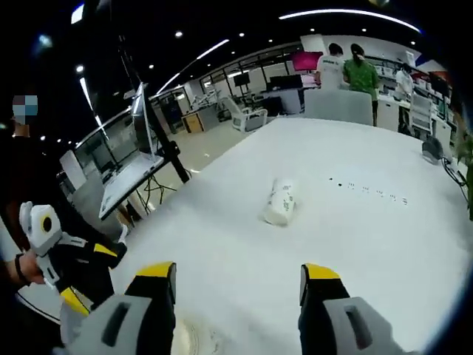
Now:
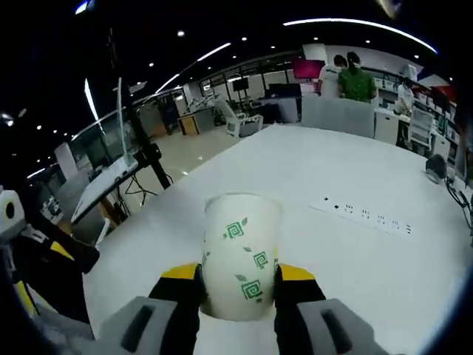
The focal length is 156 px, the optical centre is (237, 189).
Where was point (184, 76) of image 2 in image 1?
[184, 75]
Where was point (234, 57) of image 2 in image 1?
[233, 53]
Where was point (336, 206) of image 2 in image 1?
[340, 184]
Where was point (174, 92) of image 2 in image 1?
[175, 91]
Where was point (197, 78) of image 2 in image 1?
[197, 76]
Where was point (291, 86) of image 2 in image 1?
[292, 78]
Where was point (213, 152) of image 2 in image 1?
[220, 148]
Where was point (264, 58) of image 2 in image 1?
[263, 52]
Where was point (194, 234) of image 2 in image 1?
[222, 215]
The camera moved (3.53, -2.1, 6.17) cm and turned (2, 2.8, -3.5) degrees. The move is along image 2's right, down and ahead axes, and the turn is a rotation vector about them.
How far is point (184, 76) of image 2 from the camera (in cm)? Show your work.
Match in image 1: (184, 75)
Lens distortion: too large to triangulate
Depth by eye ≈ 469.1 cm
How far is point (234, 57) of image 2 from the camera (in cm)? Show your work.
Match in image 1: (233, 53)
Lens distortion: too large to triangulate
Depth by eye ≈ 389.6 cm
